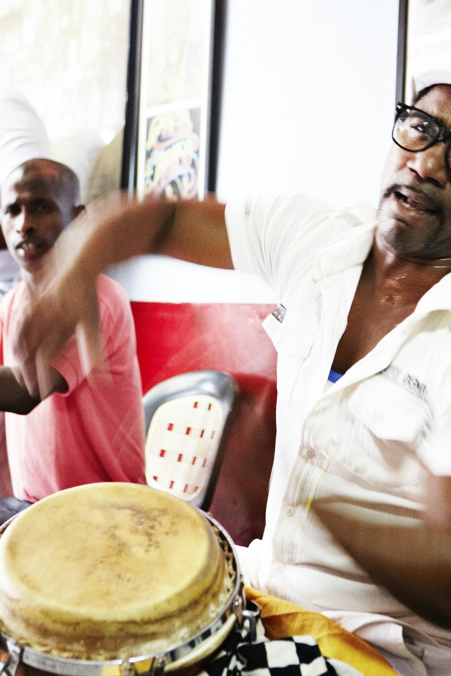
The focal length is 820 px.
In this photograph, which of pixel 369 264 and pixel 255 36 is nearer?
pixel 369 264

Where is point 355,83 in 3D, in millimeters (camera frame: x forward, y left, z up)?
(2494, -409, 798)

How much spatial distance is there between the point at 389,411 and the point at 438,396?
88mm

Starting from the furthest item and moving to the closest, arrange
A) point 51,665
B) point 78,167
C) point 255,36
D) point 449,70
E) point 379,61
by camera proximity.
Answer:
point 78,167 → point 255,36 → point 379,61 → point 449,70 → point 51,665

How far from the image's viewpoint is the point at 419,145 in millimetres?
1550

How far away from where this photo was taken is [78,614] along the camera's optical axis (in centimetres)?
106

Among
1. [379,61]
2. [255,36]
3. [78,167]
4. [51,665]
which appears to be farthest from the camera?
[78,167]

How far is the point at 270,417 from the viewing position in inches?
103

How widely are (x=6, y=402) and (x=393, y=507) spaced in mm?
1266

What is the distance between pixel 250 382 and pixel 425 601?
61.9 inches

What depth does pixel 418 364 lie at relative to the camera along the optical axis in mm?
1406

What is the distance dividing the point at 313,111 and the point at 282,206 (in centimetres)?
107

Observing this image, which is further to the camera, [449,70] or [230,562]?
[449,70]

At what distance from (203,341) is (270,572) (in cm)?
160

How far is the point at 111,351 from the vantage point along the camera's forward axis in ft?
7.32

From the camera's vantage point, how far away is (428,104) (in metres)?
1.57

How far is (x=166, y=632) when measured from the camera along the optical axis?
107 centimetres

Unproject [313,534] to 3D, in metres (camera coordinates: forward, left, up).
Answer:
(1.42, -0.15, -0.33)

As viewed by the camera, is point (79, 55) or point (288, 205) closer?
point (288, 205)

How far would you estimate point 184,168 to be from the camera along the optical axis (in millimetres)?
3304

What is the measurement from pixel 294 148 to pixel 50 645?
2.04 metres

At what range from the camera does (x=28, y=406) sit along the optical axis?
2237 mm

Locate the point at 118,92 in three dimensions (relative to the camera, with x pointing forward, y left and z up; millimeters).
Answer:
(3687, 493, 1131)
